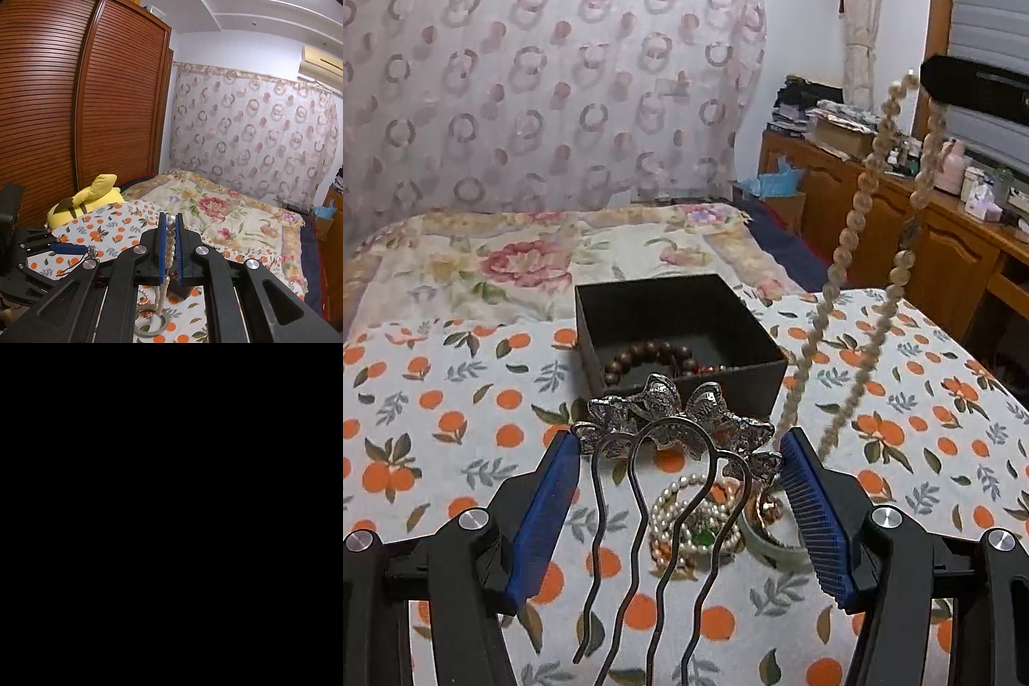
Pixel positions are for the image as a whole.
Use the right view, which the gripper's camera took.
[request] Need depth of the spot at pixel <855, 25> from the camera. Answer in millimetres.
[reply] 1577 mm.
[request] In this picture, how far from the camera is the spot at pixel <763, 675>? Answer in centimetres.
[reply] 15.9 cm.
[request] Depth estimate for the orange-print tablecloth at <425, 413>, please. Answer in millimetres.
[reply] 269 mm.
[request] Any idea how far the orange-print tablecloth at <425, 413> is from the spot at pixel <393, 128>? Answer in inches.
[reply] 76.7 in.
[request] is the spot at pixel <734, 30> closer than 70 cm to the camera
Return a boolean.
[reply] False
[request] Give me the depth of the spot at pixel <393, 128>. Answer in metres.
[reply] 1.401 m.
